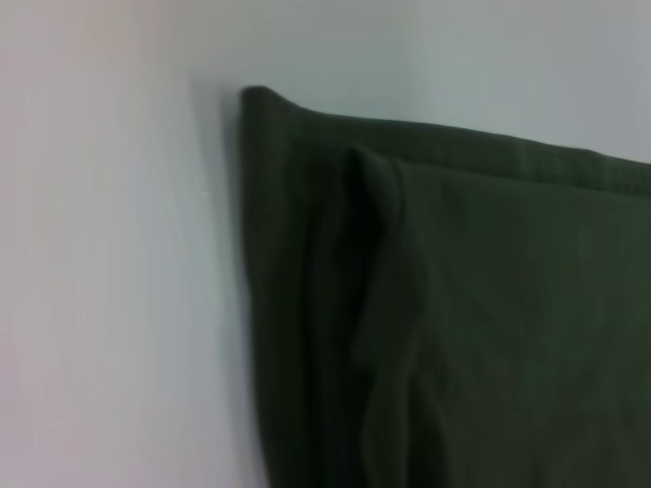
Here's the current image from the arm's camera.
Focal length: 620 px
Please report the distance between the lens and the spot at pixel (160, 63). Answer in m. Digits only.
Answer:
0.186
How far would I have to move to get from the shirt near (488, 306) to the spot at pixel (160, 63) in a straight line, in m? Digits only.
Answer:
0.147
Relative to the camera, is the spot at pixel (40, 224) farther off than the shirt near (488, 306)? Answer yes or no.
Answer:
No.
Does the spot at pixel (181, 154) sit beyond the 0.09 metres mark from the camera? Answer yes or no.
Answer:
Yes.
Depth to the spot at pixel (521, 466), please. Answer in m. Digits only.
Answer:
0.233
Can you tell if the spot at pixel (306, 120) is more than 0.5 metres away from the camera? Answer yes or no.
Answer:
No.
